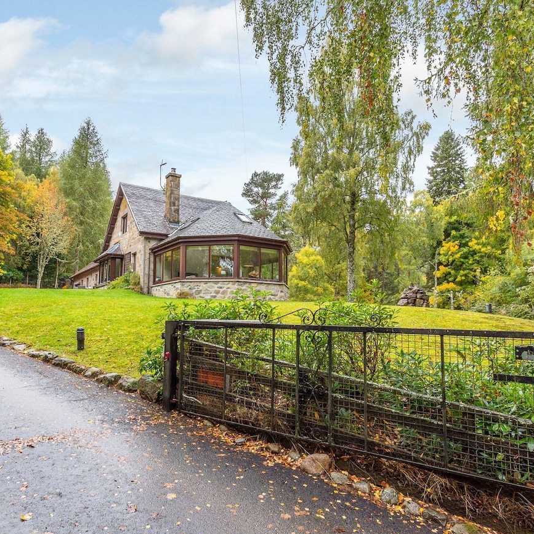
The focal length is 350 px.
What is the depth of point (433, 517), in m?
2.46
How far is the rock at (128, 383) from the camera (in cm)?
527.3
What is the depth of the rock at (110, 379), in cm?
557.8
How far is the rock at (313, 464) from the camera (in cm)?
309.2
